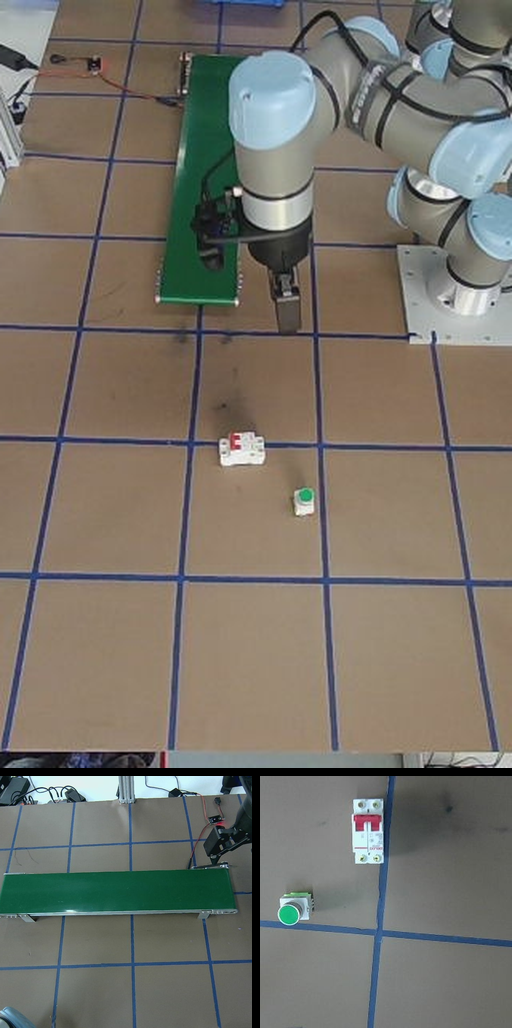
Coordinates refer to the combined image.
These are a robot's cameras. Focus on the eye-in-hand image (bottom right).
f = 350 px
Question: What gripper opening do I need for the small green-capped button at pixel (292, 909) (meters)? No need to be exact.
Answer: 0.03 meters

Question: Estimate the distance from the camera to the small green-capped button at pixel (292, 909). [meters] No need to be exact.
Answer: 0.43 meters

